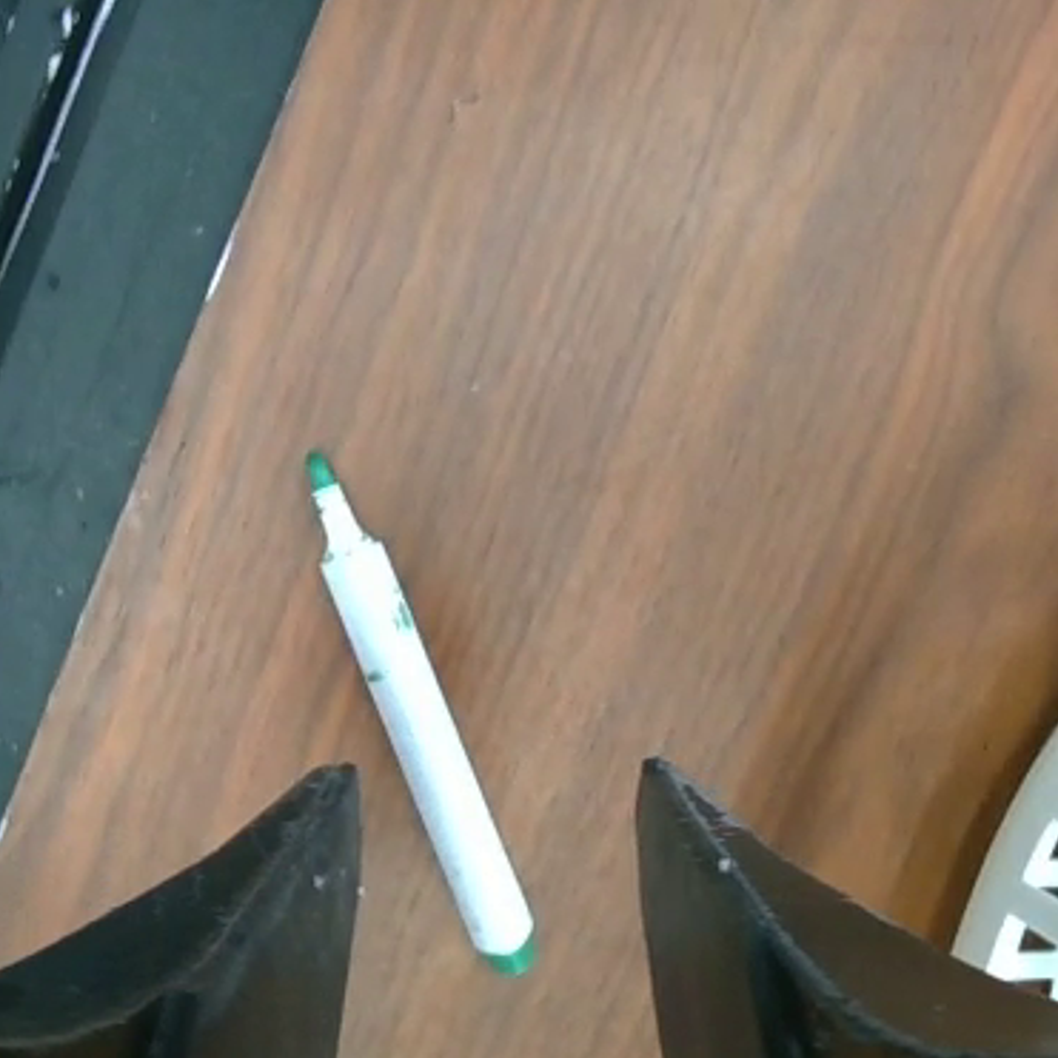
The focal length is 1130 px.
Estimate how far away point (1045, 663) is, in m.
0.254
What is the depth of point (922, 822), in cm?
25.4
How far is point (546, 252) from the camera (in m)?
0.219
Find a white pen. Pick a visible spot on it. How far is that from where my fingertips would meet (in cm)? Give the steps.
Where the fingertips would meet: at (494, 788), depth ≈ 14.9 cm
White pen: at (357, 571), depth ≈ 21.5 cm
Ahead = object depth − fingertip depth = 21.5 − 14.9 = 6.6 cm
Right of the fingertips ≈ -2.7 cm
Down from the fingertips ≈ -3.3 cm
Straight-line distance = √(ahead² + right² + down²) = √(6.6² + (-2.7)² + (-3.3)²) = 7.9 cm
